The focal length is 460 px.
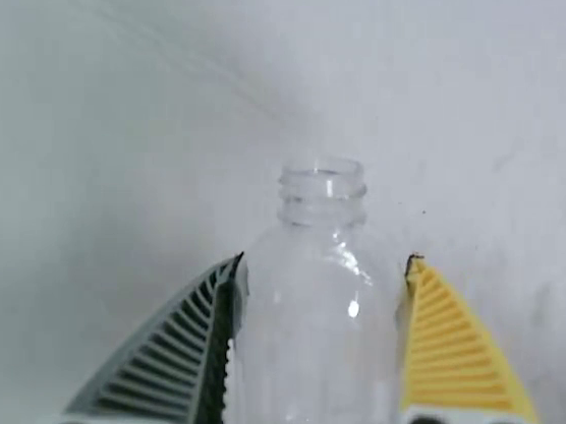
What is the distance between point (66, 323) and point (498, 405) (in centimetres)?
20.7

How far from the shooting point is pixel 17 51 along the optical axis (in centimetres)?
24.5

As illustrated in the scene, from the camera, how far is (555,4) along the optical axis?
21.7 centimetres

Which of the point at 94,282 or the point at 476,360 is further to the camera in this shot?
the point at 94,282

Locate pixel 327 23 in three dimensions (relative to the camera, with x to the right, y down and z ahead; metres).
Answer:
(0.022, -0.094, 0.228)

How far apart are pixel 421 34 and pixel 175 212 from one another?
0.150 meters

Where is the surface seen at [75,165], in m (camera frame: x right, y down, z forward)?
(-0.105, -0.024, 0.236)

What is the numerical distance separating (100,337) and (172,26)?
0.522ft

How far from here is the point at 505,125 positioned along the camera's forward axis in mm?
216

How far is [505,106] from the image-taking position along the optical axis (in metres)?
0.217

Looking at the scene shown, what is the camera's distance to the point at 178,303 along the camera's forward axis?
0.108 meters

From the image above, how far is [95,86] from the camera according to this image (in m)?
0.239

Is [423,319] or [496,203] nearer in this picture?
[423,319]

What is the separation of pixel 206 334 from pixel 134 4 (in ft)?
0.667

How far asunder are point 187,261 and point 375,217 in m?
0.094

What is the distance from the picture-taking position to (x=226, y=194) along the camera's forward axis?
8.94 inches

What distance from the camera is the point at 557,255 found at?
0.210 metres

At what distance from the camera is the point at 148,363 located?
0.091m

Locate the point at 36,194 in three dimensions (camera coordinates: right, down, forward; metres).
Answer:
(-0.124, -0.009, 0.237)

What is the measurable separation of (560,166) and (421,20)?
0.096 metres

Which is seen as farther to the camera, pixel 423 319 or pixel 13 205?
pixel 13 205
